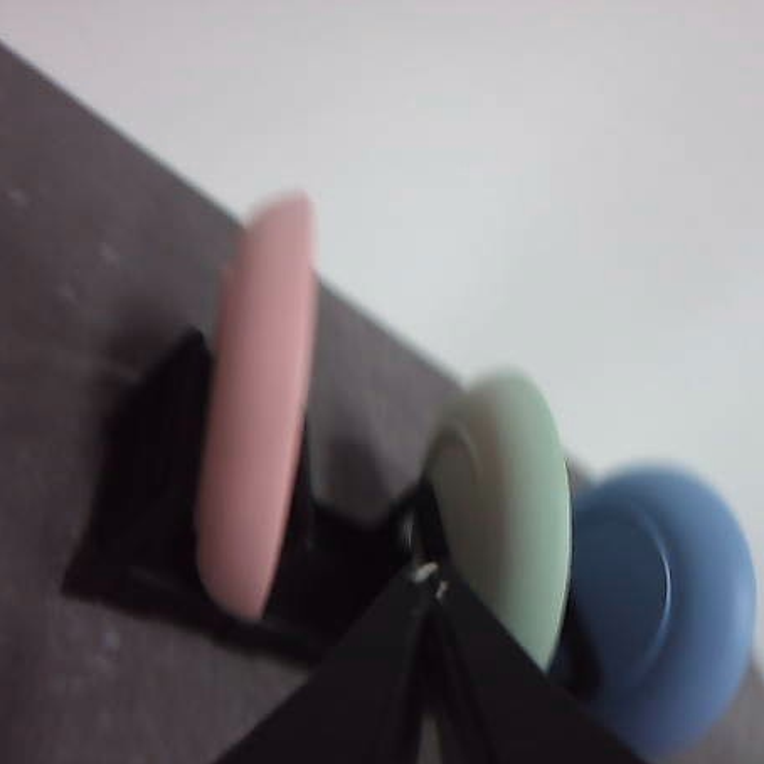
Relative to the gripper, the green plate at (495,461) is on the right.
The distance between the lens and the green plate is 15 inches.
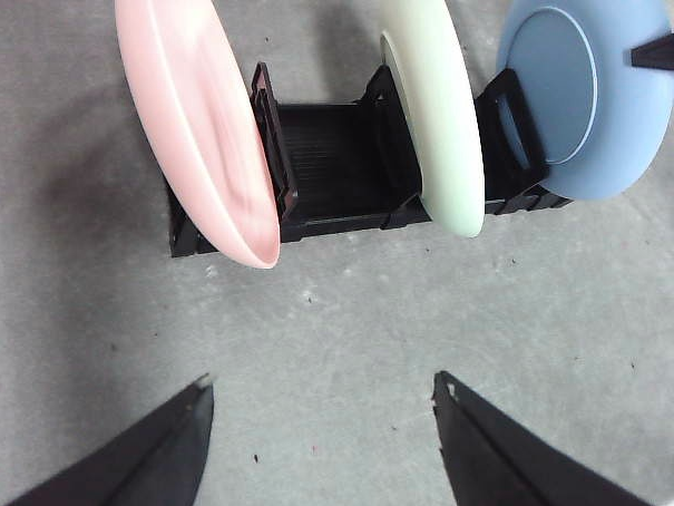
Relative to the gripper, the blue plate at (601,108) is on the right.
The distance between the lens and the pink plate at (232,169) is 15 inches.
